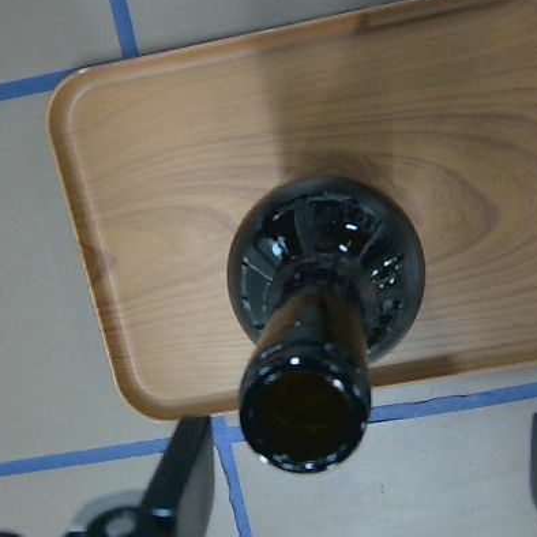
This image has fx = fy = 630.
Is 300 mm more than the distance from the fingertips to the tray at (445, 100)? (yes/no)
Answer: yes
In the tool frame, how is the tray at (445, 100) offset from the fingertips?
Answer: right by 59 mm; up by 100 mm; forward by 214 mm
